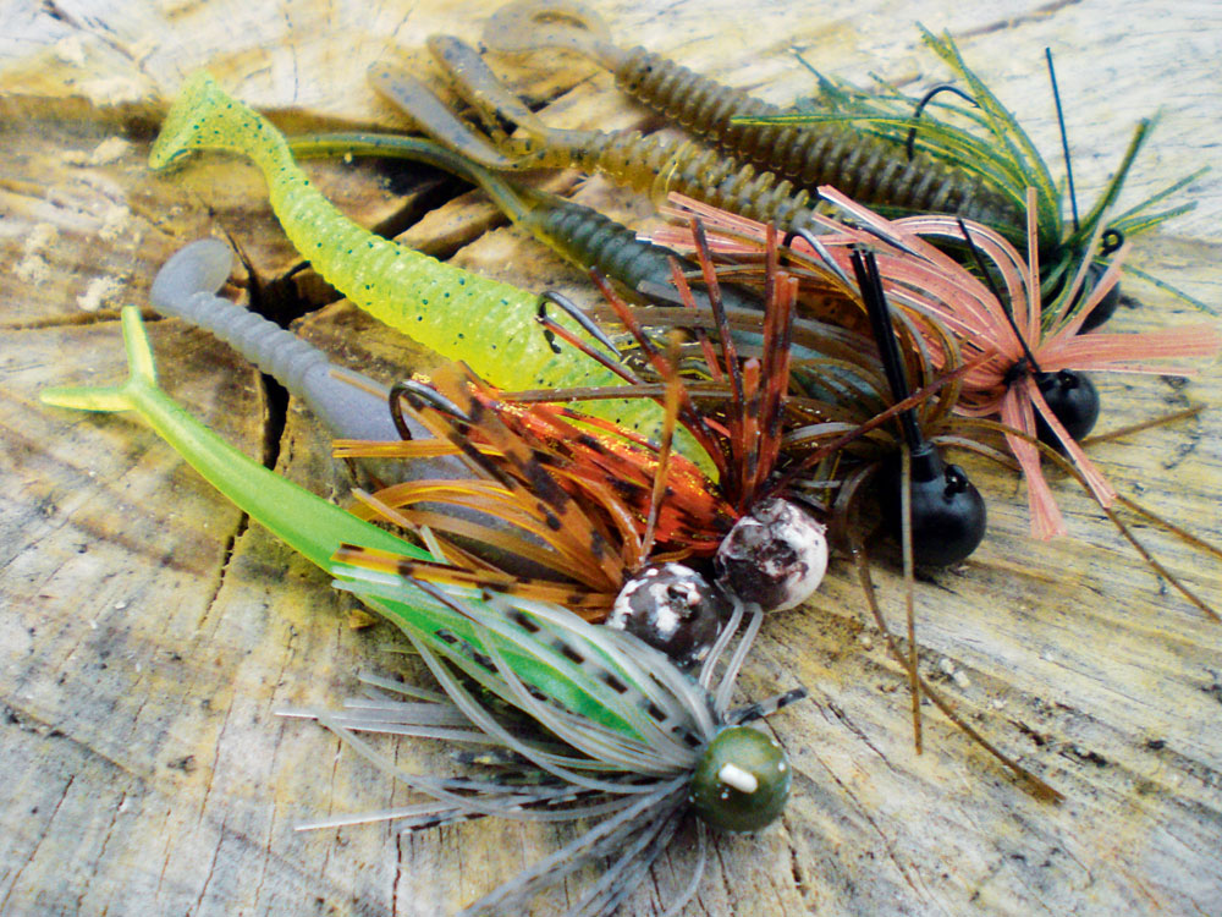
how far away is the soft plastic lure seen at (592, 234) from the camera in this shot

14.4cm.

